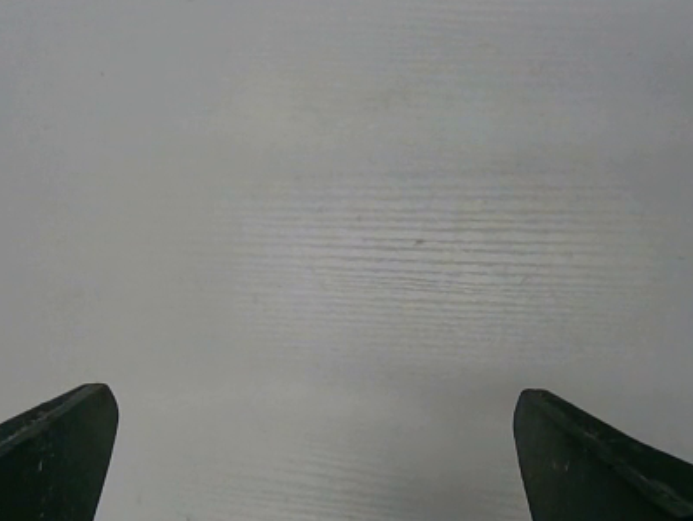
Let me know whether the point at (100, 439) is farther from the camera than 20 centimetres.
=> Nope
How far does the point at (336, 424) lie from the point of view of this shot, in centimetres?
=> 28.1 centimetres
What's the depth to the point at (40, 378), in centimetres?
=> 30.9 centimetres
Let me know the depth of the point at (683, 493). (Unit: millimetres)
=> 84 millimetres
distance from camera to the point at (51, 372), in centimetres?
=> 30.8 centimetres
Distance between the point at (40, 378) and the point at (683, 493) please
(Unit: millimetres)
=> 291 millimetres
